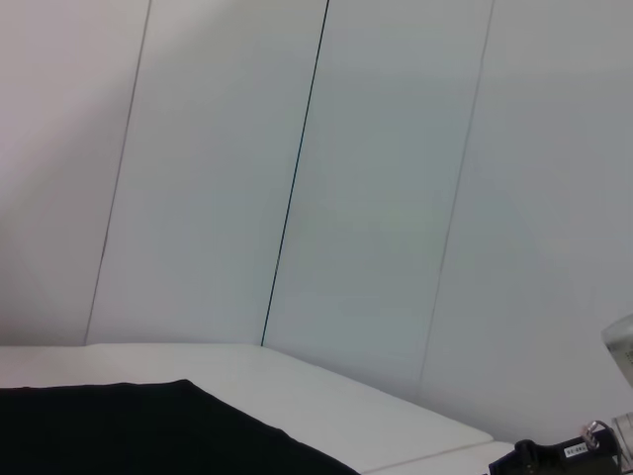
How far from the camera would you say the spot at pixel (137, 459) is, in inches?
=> roughly 23.1 inches
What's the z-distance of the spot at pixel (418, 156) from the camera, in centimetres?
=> roughly 112.3 centimetres
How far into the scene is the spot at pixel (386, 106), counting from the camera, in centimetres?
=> roughly 117.7 centimetres
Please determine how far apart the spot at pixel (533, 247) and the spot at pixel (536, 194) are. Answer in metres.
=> roughly 0.088 metres
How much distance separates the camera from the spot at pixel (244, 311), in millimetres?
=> roughly 1253 millimetres
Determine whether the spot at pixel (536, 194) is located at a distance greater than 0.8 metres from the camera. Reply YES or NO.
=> YES
